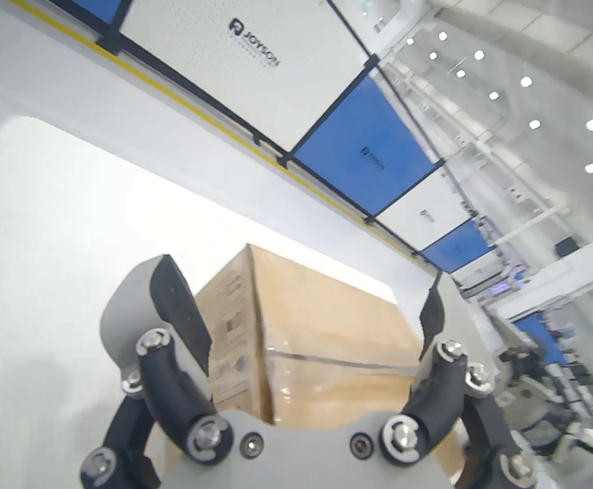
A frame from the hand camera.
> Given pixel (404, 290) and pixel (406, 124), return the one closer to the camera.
pixel (406, 124)
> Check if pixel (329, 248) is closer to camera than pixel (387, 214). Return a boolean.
true
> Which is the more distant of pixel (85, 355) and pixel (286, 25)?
pixel (286, 25)
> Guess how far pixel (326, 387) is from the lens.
around 0.22 m
